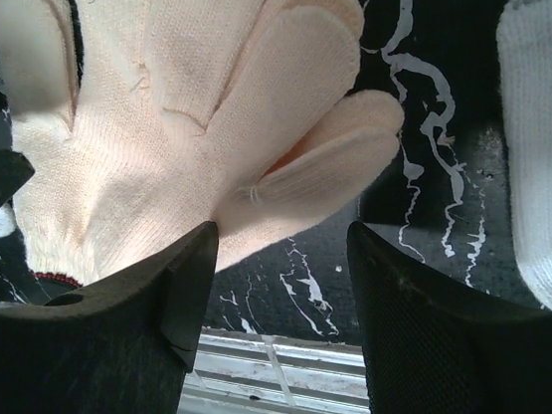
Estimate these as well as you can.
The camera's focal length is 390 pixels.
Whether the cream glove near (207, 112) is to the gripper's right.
no
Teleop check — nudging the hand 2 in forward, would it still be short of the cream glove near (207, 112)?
no
